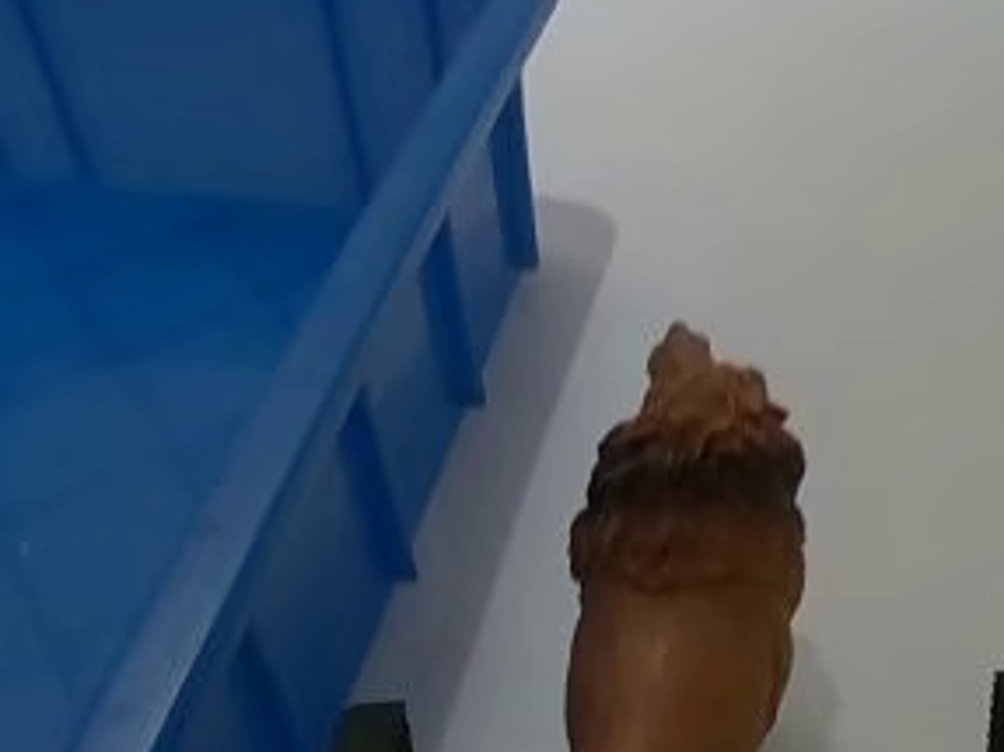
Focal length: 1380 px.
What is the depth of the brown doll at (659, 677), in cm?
19.1
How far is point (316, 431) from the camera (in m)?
0.189
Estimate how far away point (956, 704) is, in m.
0.237
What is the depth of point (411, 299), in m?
0.242
